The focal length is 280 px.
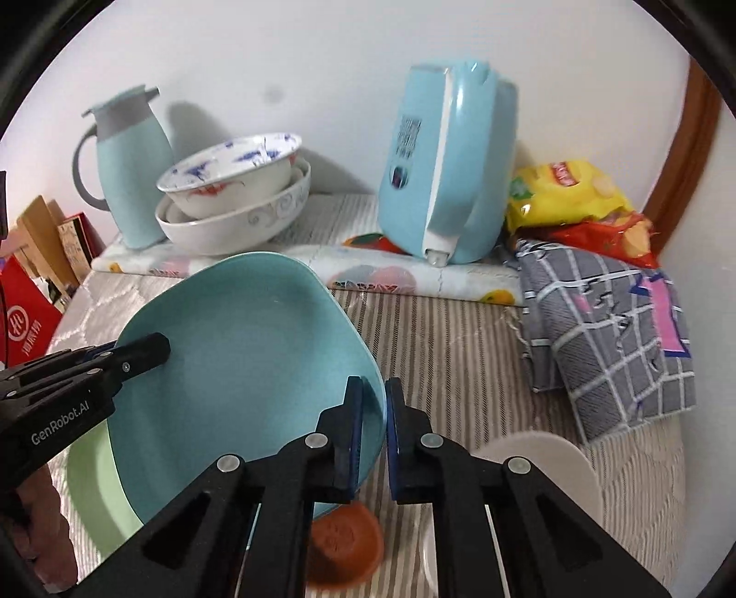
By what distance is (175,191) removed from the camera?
209mm

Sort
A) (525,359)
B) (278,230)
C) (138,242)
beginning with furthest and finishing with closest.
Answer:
(138,242), (278,230), (525,359)

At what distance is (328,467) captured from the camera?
7.1 cm

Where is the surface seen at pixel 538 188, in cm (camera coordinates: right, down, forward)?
(19.9, -15.0, 27.5)

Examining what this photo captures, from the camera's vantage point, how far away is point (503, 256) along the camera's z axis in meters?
0.295

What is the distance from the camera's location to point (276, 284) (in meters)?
0.155

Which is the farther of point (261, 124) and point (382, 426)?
point (261, 124)

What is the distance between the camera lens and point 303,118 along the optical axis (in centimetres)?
30.7

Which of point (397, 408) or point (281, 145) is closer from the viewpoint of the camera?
point (397, 408)

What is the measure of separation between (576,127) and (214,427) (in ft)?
1.687

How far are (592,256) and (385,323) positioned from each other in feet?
0.721

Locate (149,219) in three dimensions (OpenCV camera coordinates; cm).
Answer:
(-31.6, -13.3, 29.0)

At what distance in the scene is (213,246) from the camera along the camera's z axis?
0.248 meters

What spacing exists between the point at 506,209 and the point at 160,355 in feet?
1.087

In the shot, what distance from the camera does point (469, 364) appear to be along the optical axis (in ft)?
0.759

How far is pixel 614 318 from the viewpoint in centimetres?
20.4

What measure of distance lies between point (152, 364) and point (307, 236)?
9.43 inches

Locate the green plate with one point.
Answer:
(92, 479)

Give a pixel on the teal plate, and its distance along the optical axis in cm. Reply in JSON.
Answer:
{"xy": [239, 350], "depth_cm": 14.7}
